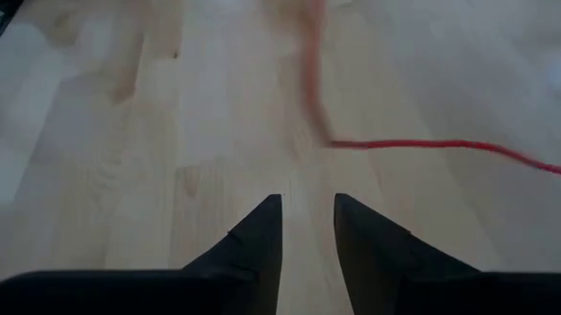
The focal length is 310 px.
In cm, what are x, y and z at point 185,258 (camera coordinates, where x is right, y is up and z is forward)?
(-5.5, -5.9, 18.1)

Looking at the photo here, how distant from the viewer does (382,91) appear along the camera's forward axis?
225 millimetres

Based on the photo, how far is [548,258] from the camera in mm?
150

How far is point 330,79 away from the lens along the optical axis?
0.792 feet

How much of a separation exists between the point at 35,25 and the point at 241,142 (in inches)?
14.26

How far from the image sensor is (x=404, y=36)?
25.4 centimetres

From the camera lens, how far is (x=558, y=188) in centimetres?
16.7

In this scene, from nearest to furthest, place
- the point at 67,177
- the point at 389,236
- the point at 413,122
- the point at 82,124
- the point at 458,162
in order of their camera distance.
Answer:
the point at 389,236
the point at 458,162
the point at 413,122
the point at 67,177
the point at 82,124

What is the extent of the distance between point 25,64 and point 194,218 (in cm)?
30.2

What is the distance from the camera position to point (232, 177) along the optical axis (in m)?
0.207

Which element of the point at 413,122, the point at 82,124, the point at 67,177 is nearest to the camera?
the point at 413,122

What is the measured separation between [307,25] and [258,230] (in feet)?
0.829

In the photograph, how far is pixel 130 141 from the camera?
242mm

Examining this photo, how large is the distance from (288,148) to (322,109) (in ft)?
0.133

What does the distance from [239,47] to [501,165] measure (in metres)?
0.222

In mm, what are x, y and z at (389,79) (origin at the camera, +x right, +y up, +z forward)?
(81, 58, 231)

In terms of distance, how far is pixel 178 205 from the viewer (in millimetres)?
202

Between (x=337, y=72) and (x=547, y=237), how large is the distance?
0.164 m

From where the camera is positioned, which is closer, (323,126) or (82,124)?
(323,126)

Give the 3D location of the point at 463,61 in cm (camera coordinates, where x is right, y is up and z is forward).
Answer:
(13.4, 7.0, 22.7)

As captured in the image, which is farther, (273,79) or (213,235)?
(273,79)

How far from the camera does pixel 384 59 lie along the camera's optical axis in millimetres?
243

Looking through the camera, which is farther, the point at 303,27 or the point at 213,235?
the point at 303,27
